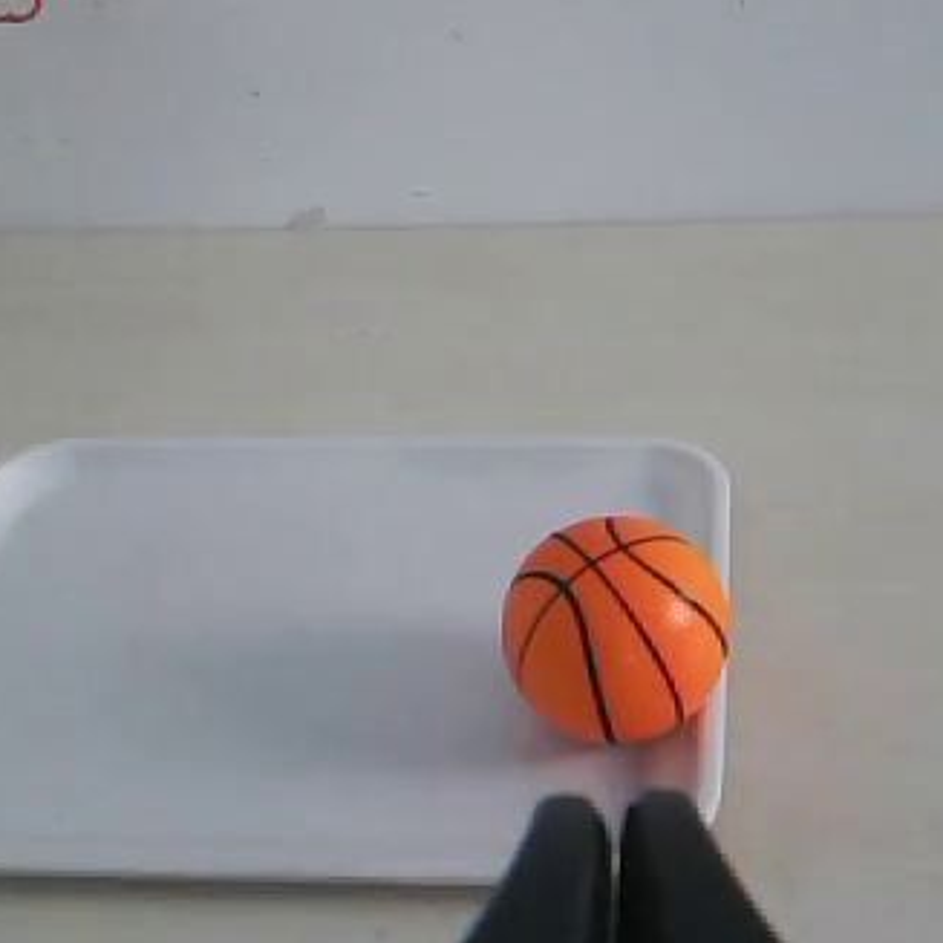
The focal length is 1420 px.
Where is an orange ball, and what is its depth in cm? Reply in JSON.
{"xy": [615, 632], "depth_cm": 34.9}
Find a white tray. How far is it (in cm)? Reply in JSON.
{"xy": [142, 638], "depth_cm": 43.8}
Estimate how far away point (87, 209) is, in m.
0.697
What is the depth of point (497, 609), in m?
0.433
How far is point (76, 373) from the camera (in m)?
0.589
